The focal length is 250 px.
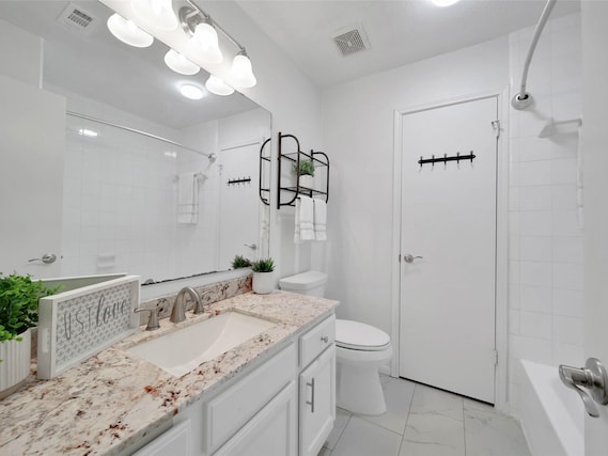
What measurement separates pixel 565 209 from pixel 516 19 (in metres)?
1.19

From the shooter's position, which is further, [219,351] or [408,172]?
[408,172]

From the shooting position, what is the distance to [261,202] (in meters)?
1.65

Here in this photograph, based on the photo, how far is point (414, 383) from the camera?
1874 mm

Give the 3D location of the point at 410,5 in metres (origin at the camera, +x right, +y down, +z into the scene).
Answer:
(0.62, -1.28, 1.44)

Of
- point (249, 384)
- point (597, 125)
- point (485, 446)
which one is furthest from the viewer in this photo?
point (485, 446)

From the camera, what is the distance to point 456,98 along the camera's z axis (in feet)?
5.80

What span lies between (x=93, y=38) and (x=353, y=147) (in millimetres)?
1705

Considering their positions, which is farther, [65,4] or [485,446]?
[485,446]

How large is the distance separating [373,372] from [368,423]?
0.91 feet

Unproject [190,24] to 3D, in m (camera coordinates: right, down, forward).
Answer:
(-0.53, -0.95, 1.20)

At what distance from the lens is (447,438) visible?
139cm

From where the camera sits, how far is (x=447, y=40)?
169 cm

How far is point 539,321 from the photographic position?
150 centimetres

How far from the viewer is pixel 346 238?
218cm

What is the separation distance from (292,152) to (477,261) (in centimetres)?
153

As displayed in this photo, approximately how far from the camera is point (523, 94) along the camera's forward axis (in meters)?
1.48

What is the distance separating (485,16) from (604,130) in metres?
1.63

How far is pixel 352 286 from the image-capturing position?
7.05ft

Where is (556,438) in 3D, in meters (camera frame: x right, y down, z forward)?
(1.06, 0.89, 1.03)

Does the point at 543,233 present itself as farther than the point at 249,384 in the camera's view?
Yes

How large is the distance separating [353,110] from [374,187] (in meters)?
0.71

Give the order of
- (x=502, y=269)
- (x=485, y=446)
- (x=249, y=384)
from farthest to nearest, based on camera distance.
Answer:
1. (x=502, y=269)
2. (x=485, y=446)
3. (x=249, y=384)
